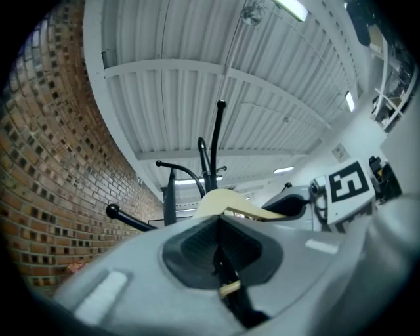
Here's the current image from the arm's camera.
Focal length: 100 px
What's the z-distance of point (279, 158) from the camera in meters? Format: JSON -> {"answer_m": 3.04}
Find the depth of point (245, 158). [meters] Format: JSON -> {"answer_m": 2.59}
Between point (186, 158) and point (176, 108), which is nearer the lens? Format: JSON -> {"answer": "point (176, 108)"}
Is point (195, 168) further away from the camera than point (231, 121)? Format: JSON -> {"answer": true}
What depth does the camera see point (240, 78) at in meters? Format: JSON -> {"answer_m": 0.88}
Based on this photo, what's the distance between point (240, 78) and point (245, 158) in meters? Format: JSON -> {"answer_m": 1.97}
